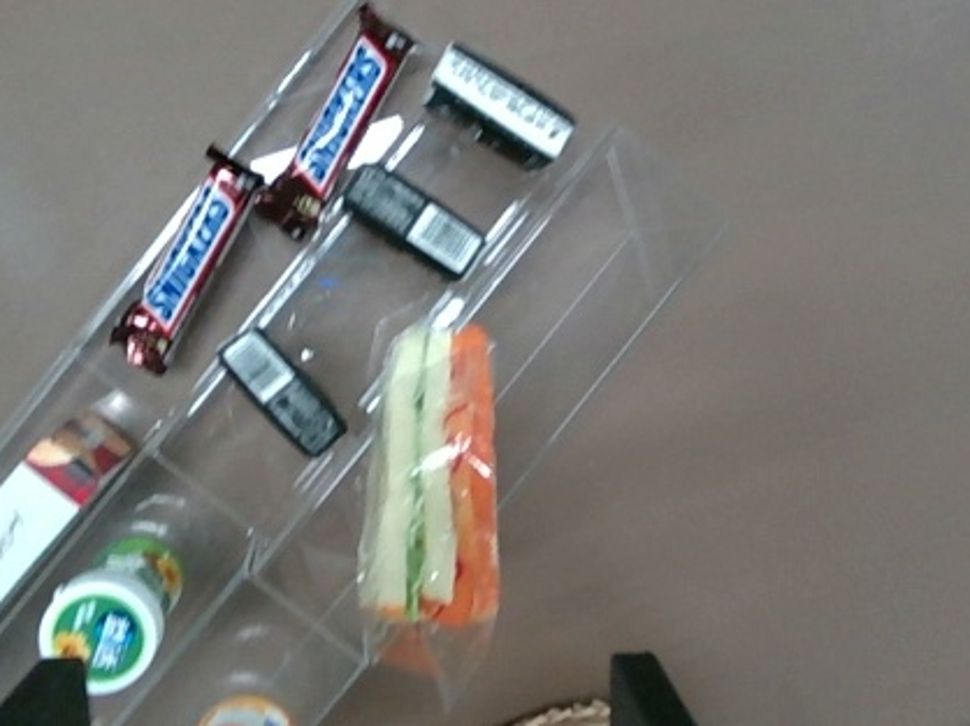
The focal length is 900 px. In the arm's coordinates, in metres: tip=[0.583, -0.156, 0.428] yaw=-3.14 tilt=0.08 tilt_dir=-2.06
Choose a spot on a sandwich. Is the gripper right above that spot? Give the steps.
Sandwich: at (430, 478)
Where the gripper would land: (374, 445)
Offset right in the image ~ 0.024 m
Offset up in the image ~ -0.011 m
Image right, in the arm's axes = (cos(yaw), sin(yaw)) = (cos(-3.14), sin(-3.14)) = (-1.000, -0.002)
Image up, in the arm's axes = (-sin(yaw), cos(yaw)) = (0.002, -1.000)
Move = offset right * image right + offset up * image up = 0.024 * (-1.000, -0.002) + (-0.011) * (0.002, -1.000) = (-0.024, 0.011) m
Goal = tip + move = (0.583, -0.156) + (-0.024, 0.011) = (0.559, -0.145) m
Length of the move = sqrt((-0.024)**2 + 0.011**2) = 0.026 m
Lined up (within 0.02 m)? 0.026 >= 0.02, so no
